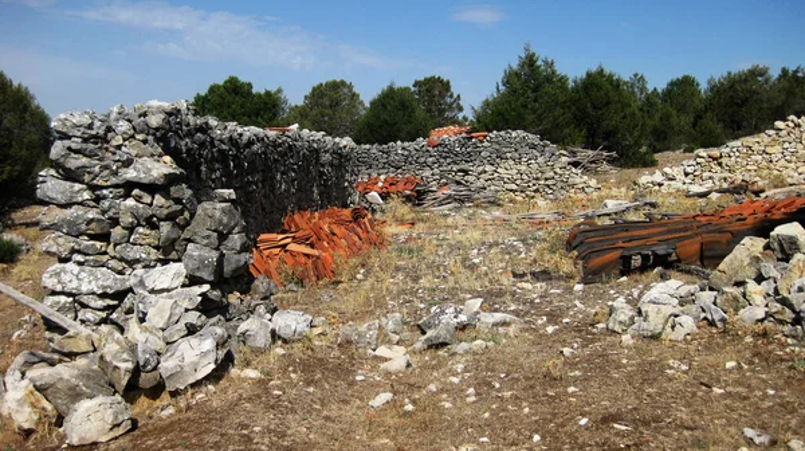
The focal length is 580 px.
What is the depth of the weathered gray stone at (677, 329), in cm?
600.4
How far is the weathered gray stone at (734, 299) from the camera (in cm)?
613.7
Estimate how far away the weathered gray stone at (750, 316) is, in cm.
580.5
